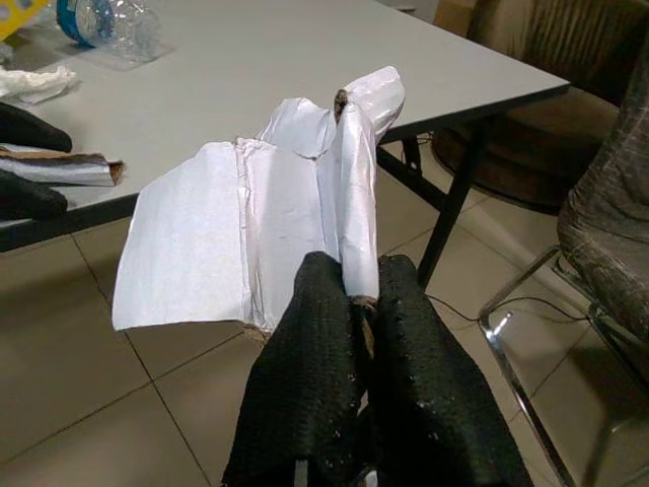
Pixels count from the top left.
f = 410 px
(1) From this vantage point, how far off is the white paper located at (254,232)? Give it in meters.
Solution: The depth is 0.123 meters.
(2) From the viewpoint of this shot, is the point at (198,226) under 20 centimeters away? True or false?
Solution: True
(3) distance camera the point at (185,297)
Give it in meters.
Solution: It's about 0.109 meters away.
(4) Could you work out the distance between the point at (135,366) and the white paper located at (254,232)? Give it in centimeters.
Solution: Estimated: 89.2 centimeters.
